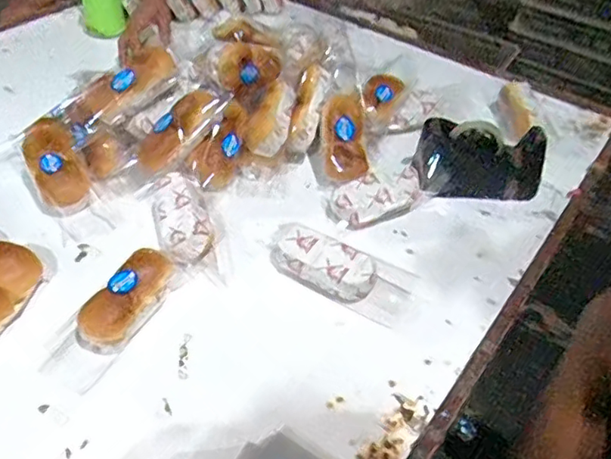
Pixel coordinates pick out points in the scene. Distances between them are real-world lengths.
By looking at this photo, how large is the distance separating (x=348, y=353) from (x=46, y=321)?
1.250 feet

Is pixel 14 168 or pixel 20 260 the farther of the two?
pixel 14 168

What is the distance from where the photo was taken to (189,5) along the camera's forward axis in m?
1.327

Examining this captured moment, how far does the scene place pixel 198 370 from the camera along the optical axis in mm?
695

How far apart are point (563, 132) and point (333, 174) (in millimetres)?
454

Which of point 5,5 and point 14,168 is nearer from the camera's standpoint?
point 14,168

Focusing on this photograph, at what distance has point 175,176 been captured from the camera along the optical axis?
84.1cm

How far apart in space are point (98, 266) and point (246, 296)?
21.0 cm

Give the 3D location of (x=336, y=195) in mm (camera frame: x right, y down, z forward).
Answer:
(48, -53, 892)

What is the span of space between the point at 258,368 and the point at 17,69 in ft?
2.661

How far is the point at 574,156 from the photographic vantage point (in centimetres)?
104.1

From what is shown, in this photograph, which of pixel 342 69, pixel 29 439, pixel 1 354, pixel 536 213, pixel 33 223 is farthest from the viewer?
pixel 342 69

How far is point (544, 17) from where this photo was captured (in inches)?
59.36

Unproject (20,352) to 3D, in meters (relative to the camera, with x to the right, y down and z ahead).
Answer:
(-0.345, 0.149, 0.701)

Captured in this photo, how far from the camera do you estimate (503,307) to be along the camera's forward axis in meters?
0.785

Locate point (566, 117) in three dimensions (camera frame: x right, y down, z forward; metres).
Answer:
(0.498, -0.213, 1.107)

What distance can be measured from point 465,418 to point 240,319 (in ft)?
0.975

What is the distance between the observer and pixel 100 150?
0.877 metres

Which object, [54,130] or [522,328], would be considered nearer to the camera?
[522,328]

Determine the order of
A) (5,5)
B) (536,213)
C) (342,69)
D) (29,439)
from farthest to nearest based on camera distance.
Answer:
(5,5), (342,69), (536,213), (29,439)

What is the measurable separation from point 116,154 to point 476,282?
0.566m

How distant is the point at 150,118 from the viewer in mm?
863

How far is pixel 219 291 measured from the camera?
0.776 metres
